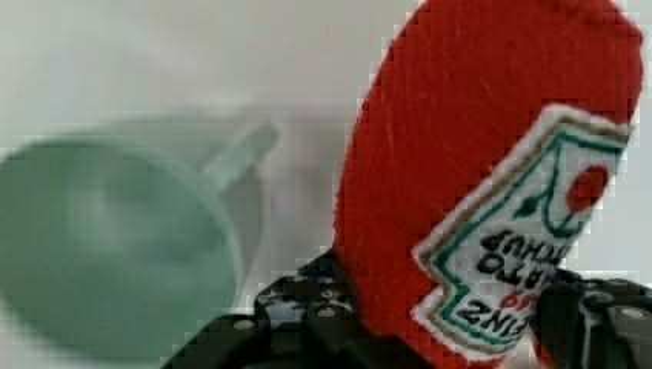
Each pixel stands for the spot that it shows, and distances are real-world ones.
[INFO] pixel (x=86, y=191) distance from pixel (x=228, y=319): 17 cm
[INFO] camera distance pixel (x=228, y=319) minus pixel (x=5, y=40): -13 cm
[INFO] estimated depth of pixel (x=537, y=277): 12 cm
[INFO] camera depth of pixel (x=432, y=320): 13 cm
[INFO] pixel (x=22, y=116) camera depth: 24 cm
